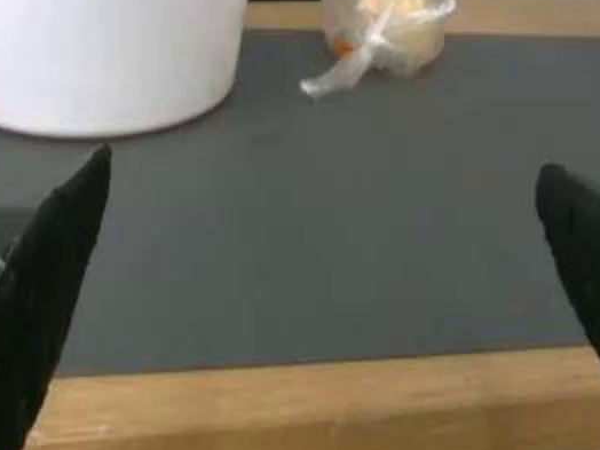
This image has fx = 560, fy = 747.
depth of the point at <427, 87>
42.5 cm

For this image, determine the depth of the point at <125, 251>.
24.1 cm

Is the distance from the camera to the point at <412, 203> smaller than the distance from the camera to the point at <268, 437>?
no

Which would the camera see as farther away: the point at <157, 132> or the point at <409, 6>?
the point at <409, 6>

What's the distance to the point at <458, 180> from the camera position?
31.2 cm

